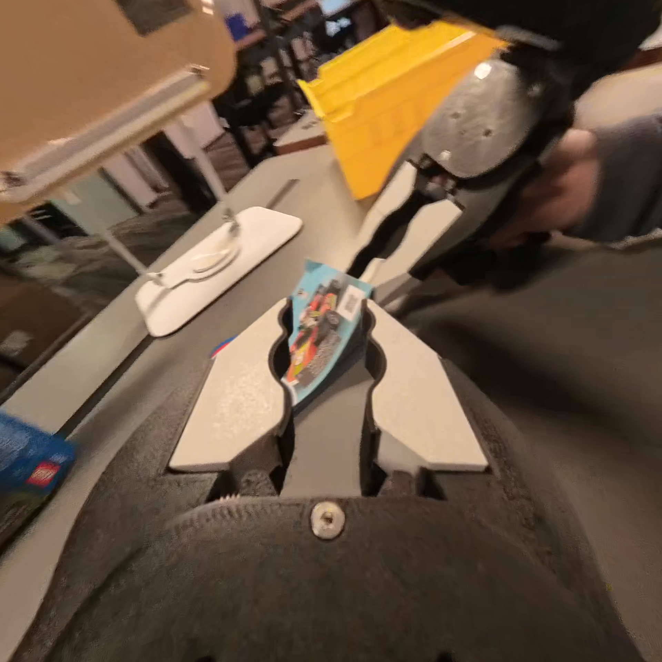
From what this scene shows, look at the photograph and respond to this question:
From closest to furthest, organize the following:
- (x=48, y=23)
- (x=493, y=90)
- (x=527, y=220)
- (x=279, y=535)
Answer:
(x=279, y=535) < (x=493, y=90) < (x=527, y=220) < (x=48, y=23)

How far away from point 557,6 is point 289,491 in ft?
0.792

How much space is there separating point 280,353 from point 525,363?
0.471 feet

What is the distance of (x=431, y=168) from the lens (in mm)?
170

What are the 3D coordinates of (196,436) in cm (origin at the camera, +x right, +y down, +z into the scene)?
(-3.3, 2.6, 6.9)

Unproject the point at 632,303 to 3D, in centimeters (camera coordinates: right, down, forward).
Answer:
(17.3, -1.5, 15.9)

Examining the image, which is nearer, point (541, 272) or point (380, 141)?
point (541, 272)

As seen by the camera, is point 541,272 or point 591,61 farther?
point 541,272

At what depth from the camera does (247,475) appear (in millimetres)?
64

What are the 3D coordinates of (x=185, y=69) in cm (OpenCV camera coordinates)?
(-14.0, -25.3, 26.8)

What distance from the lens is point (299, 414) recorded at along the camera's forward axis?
7.50 inches

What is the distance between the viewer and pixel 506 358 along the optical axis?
0.542 ft

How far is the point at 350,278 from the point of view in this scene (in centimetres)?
20.5

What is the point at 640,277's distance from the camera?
0.547 ft

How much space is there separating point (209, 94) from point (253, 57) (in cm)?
209.9

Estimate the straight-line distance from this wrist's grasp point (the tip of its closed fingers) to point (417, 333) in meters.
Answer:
0.078

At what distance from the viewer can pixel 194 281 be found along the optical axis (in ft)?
1.183

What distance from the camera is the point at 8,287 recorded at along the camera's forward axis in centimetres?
182.0

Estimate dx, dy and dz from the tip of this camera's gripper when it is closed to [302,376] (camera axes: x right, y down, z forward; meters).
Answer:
(-0.021, 0.049, 0.052)

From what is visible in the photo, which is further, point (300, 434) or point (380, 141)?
point (380, 141)

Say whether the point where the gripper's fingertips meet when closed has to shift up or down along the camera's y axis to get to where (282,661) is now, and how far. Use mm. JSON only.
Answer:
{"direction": "down", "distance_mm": 59}

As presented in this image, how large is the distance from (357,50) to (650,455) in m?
0.527

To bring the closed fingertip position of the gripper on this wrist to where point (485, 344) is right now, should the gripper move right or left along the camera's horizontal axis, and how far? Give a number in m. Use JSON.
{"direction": "right", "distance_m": 0.097}

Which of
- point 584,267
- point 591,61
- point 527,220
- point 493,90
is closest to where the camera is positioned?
point 591,61

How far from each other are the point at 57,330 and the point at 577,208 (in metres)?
2.858

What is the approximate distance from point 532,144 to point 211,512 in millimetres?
180

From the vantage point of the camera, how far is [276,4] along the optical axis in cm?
200.5
